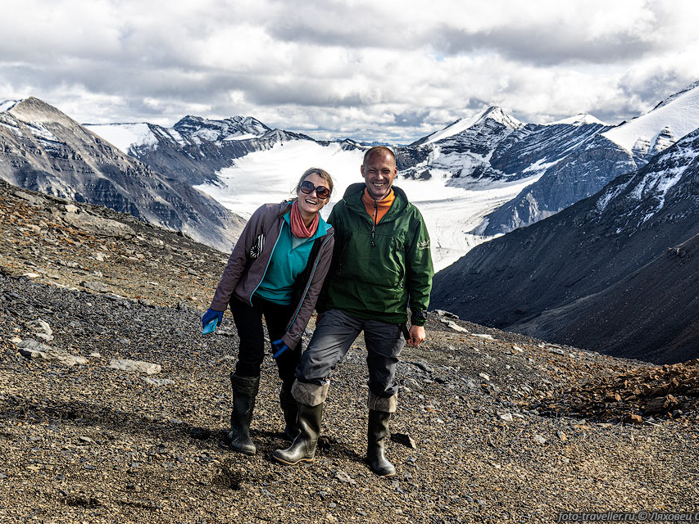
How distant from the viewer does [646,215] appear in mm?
69095

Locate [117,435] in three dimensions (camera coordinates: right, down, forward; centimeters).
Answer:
(-226, 170, 526)

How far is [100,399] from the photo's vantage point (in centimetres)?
615

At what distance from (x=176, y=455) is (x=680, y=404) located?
7.96m

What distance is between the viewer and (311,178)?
5.10 metres

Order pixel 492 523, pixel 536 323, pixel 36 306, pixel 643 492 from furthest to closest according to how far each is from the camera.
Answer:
1. pixel 536 323
2. pixel 36 306
3. pixel 643 492
4. pixel 492 523

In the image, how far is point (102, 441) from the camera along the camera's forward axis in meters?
5.07

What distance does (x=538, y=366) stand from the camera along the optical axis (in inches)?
504

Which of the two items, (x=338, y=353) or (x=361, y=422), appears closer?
(x=338, y=353)

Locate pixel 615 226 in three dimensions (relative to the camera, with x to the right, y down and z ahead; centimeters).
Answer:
(3512, -472, 7280)

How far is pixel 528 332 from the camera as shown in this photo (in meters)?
44.1

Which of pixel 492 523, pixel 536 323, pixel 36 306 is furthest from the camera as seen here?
pixel 536 323

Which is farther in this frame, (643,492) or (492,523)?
(643,492)

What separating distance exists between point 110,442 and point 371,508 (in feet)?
8.26

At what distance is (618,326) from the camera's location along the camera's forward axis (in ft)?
119

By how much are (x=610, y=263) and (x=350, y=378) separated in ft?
208

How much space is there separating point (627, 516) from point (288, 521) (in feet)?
11.4

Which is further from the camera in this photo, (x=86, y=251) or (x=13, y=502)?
(x=86, y=251)

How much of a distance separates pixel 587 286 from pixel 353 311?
200ft

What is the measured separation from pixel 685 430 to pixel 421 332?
16.8 ft

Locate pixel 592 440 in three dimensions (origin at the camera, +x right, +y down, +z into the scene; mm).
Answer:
(3382, 2490, 7641)

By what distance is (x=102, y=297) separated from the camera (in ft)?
35.4

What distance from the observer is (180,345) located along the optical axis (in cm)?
927
